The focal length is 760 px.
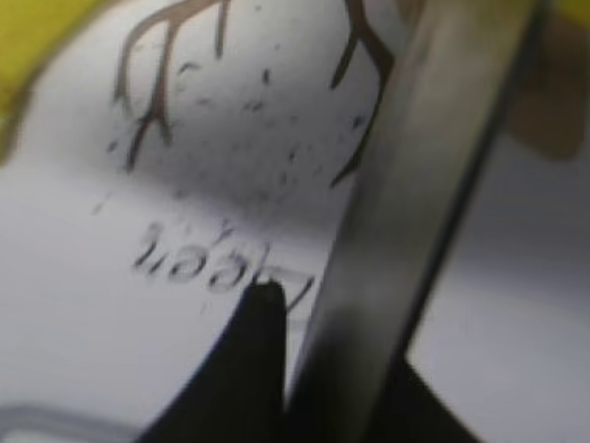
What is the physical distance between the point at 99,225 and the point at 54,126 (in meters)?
0.026

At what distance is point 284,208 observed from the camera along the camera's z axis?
17.8 centimetres

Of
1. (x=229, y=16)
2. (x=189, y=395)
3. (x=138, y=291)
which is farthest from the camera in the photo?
(x=138, y=291)

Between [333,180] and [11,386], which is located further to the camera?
[11,386]

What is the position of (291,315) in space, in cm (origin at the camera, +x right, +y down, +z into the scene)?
(-0.1, 2.3, 18.9)

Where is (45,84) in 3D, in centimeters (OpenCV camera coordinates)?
(-5.6, -3.1, 16.7)

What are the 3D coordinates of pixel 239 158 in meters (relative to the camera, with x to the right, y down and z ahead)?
(-0.013, -0.014, 0.173)

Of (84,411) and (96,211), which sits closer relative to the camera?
(96,211)

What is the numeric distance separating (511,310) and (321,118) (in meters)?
0.067

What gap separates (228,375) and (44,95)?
4.01 inches

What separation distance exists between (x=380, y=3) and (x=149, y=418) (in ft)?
0.387

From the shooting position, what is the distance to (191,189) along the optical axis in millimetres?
176

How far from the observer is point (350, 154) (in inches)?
6.81

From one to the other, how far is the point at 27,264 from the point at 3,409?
0.041m

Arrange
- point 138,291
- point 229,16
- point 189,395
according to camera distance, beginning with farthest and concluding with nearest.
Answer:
1. point 138,291
2. point 229,16
3. point 189,395

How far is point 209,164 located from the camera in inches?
6.85

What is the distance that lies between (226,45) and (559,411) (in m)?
0.123

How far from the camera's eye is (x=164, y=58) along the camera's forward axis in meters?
0.165

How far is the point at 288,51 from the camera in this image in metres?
0.164

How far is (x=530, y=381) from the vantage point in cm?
19.5

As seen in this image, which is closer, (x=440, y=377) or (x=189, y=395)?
(x=189, y=395)

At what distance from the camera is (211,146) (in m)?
0.172

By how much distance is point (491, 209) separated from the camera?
0.584ft
